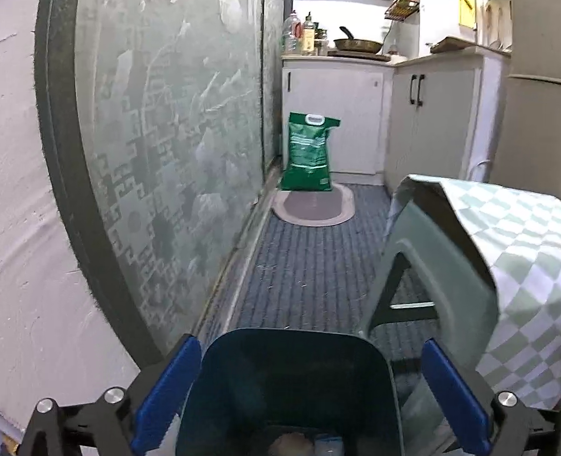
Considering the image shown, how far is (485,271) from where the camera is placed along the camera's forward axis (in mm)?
182

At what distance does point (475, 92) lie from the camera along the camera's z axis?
52.5 centimetres

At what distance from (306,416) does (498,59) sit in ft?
3.045

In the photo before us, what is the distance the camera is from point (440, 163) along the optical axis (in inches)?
30.41

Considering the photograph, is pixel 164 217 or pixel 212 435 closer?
pixel 212 435

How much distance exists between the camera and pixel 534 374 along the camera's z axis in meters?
0.166

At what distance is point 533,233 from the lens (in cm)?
22.3

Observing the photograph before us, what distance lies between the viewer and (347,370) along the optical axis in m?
0.339

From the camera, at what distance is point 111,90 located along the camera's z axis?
0.249 m

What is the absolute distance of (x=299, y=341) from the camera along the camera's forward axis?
1.099 feet

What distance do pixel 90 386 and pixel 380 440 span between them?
0.319 meters

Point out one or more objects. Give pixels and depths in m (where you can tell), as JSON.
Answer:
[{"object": "teal bin", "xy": [229, 404], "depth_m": 0.353}, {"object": "frosted patterned glass door", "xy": [166, 140]}, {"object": "green bag", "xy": [309, 153], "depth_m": 1.433}, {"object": "cloth-covered stool", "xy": [539, 249], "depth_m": 0.174}, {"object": "oval mat", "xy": [314, 204], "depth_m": 1.344}]

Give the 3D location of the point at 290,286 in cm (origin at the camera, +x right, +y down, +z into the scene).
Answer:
(2.8, 17.7, 84.3)

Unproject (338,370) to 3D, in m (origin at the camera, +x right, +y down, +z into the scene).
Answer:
(0.077, 0.196, 0.344)

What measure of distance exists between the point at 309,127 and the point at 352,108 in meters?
0.262

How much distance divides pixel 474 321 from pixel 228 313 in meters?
0.577

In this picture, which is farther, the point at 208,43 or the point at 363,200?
the point at 363,200

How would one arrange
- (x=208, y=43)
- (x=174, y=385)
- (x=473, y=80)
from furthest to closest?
(x=473, y=80)
(x=208, y=43)
(x=174, y=385)
